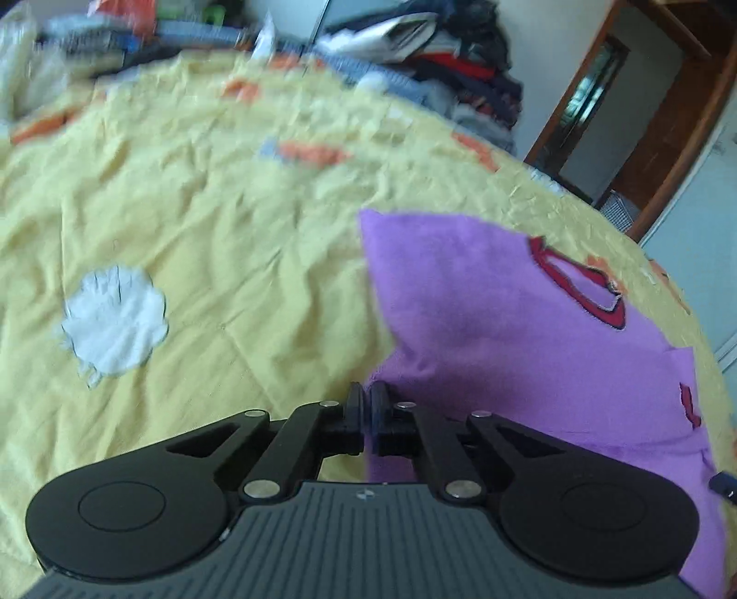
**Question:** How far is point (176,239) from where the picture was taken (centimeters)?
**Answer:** 18.6 cm

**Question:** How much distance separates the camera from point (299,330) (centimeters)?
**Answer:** 17.8 cm

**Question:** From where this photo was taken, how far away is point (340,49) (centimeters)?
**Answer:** 153.3 cm

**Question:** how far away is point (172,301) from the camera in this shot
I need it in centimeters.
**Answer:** 16.1 cm

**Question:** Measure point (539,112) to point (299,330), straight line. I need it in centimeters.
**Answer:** 249.5 cm

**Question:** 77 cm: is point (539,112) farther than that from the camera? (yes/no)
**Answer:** yes

